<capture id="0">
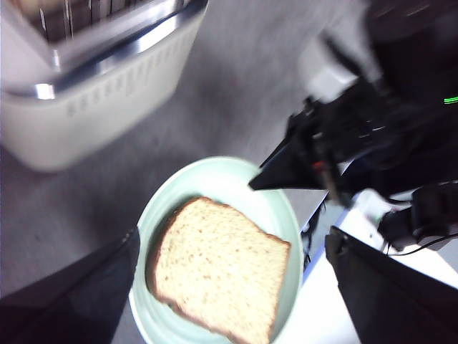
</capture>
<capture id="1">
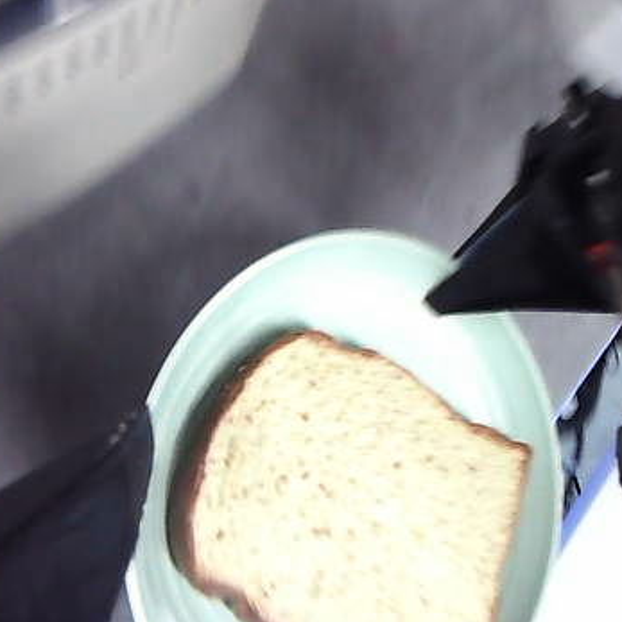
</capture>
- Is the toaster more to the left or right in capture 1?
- left
